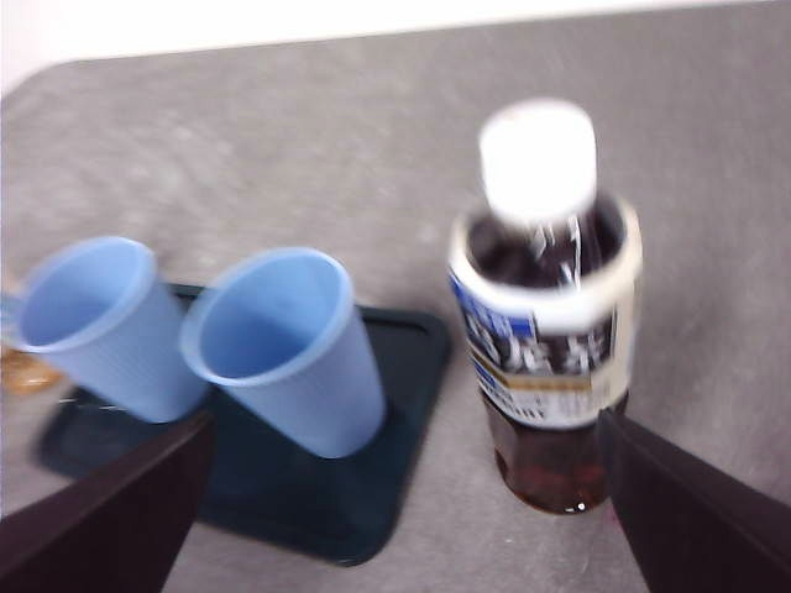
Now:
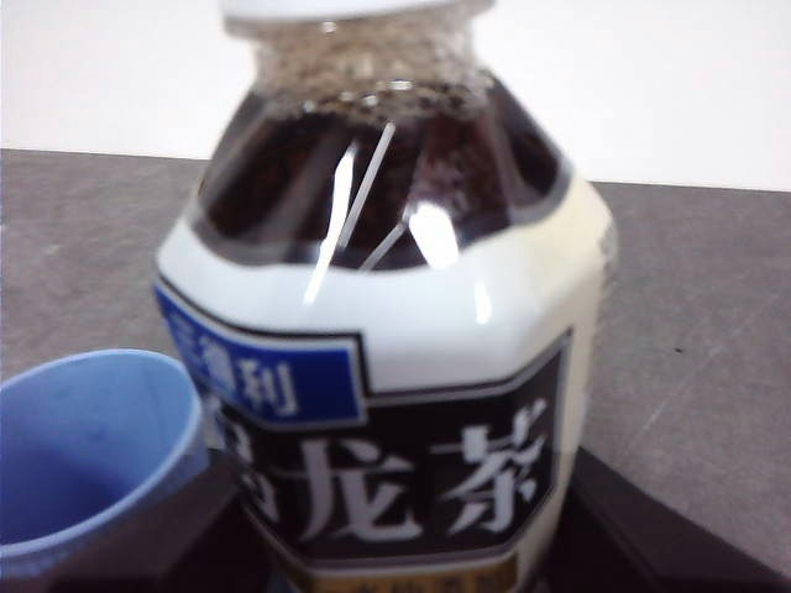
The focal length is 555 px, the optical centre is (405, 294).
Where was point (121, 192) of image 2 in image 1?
[268, 84]
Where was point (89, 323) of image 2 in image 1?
[265, 211]
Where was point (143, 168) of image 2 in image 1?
[282, 55]
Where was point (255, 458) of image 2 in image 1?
on the gripper
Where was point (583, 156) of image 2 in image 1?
out of view
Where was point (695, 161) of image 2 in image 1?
out of view
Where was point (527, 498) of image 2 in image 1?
on the gripper
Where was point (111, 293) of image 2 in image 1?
[277, 184]
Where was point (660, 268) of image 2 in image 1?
out of view
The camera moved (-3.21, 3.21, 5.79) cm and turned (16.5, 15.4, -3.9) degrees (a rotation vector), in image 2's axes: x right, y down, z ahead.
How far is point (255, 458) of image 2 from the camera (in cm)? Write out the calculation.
Same point in image 1: it moves with the camera, so can't triangulate
Depth ≈ 6.5 cm
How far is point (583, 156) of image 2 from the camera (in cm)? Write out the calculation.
Same point in image 1: out of view, so can't triangulate
Depth ≈ 59.9 cm
